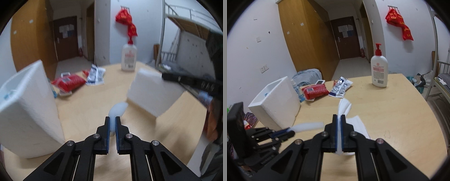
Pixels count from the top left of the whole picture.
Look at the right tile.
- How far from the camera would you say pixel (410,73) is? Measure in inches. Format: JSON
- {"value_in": 51.3}
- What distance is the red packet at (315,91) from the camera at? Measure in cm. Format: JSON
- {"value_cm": 38.7}
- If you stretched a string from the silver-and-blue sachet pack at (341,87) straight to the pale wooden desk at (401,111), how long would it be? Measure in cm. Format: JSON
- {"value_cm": 28.5}
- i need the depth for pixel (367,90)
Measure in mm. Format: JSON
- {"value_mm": 375}
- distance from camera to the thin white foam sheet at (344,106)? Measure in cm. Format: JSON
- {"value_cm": 15.7}
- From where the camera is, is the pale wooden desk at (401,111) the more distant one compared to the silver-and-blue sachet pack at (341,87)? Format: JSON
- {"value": false}
